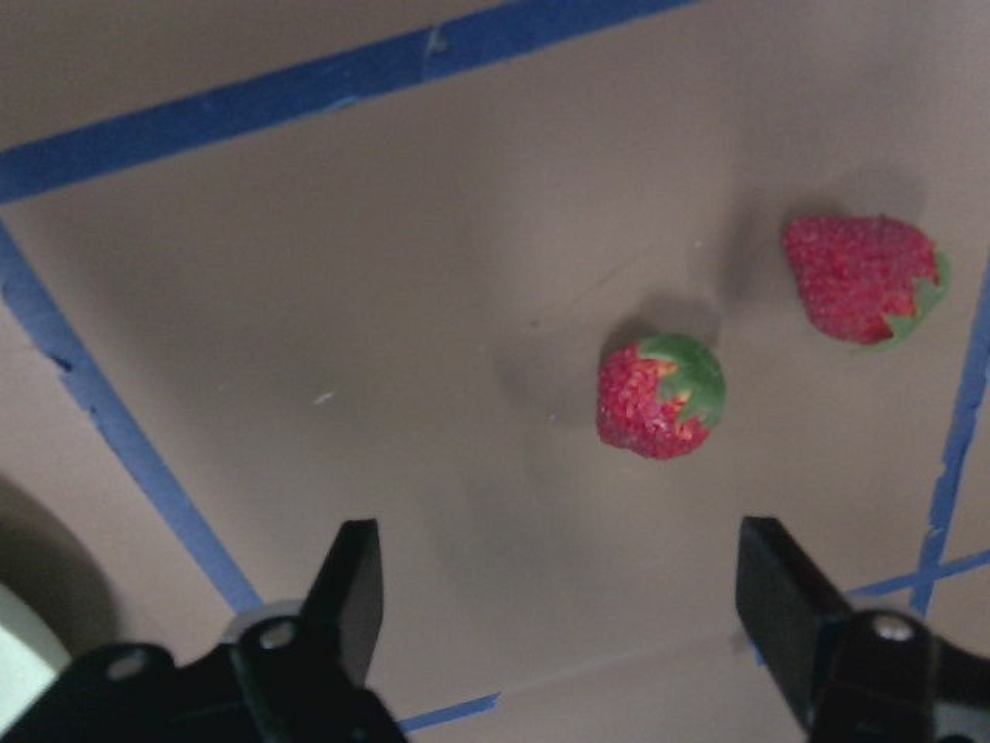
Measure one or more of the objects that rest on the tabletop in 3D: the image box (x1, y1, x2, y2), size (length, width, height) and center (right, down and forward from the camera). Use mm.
red strawberry: [783, 217, 950, 345], [30, 24, 28], [88, -25, 172] mm
red strawberry: [597, 334, 725, 460], [31, 25, 28], [40, 2, 183] mm

